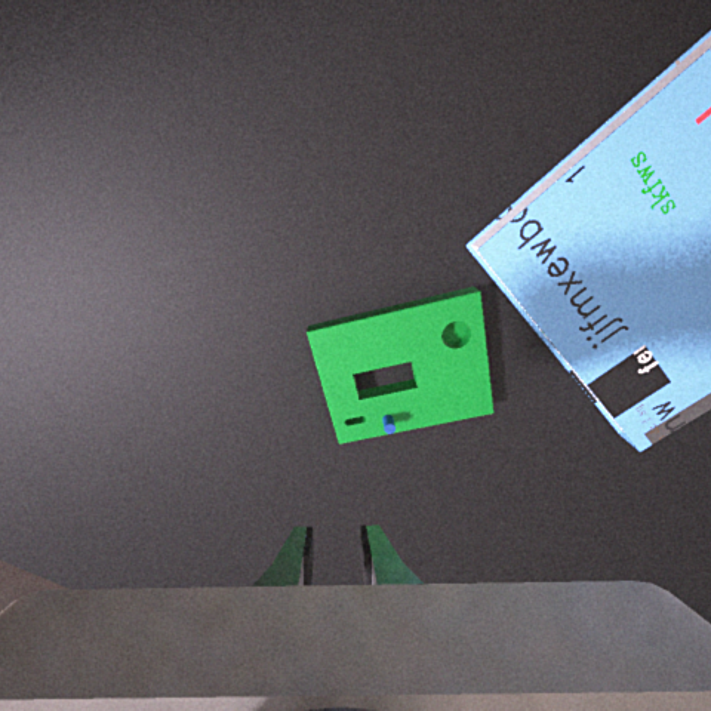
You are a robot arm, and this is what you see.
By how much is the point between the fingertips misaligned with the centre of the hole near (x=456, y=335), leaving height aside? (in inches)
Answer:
2.9 in.
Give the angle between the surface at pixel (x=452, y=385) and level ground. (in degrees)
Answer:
0°.
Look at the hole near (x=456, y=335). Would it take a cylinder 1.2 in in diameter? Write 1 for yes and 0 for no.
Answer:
0
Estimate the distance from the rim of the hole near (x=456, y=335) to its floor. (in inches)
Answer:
0.3 in.
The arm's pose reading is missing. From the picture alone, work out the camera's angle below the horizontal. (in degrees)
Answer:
67°.
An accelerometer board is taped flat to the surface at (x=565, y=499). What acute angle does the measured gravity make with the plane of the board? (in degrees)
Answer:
90°.
